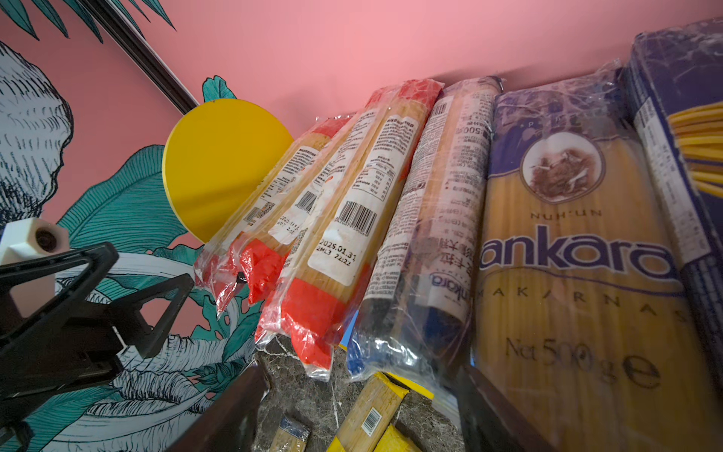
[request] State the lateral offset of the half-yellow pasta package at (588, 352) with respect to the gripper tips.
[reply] Maybe 8 centimetres right.
